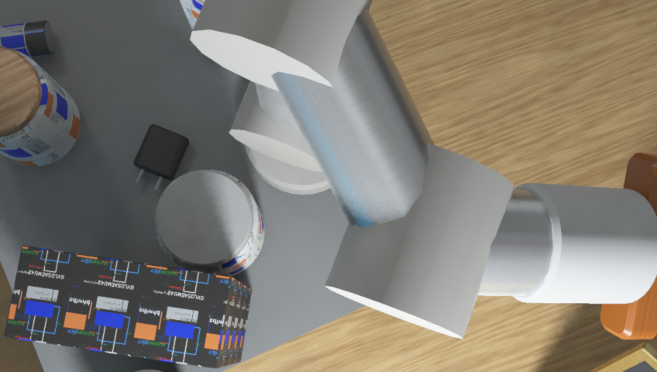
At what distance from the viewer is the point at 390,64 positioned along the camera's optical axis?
511 mm

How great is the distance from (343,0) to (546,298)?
0.220 metres

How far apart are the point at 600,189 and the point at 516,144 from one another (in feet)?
1.044

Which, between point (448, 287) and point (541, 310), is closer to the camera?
point (448, 287)

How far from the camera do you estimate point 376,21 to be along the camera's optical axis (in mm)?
916

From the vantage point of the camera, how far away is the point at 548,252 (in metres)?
0.542

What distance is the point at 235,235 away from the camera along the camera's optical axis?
770mm

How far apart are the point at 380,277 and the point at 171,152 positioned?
417 mm

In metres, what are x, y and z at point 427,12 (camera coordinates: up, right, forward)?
(0.171, 0.098, 0.917)

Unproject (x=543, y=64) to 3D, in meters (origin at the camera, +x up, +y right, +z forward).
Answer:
(0.119, 0.211, 0.909)

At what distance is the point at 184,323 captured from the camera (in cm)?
66.8

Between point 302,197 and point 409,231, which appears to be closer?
point 409,231

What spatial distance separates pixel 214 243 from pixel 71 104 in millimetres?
216

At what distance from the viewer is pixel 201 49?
520 millimetres

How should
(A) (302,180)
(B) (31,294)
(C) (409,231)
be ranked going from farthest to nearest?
(A) (302,180) > (B) (31,294) > (C) (409,231)

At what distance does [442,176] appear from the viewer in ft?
1.681

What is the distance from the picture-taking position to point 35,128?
2.577 feet
